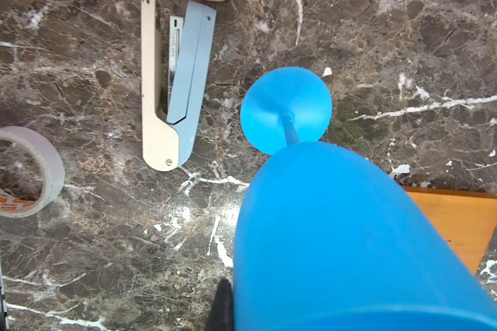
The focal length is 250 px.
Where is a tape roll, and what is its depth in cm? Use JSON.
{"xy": [6, 204], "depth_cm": 27.6}
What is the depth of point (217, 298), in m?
0.082
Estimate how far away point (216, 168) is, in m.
0.292
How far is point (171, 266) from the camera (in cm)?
32.5
